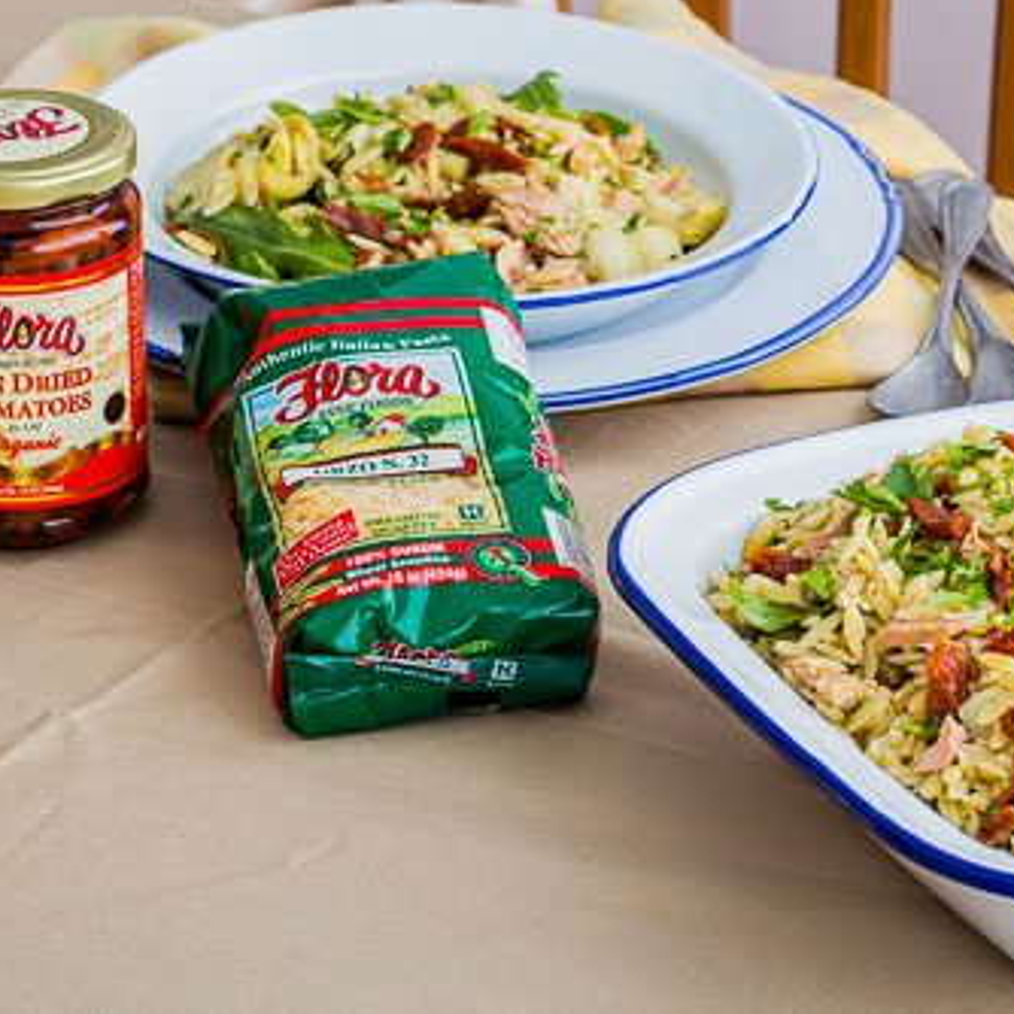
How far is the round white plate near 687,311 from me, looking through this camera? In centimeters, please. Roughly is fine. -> 128 cm
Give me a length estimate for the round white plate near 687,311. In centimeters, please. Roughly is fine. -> 24 cm
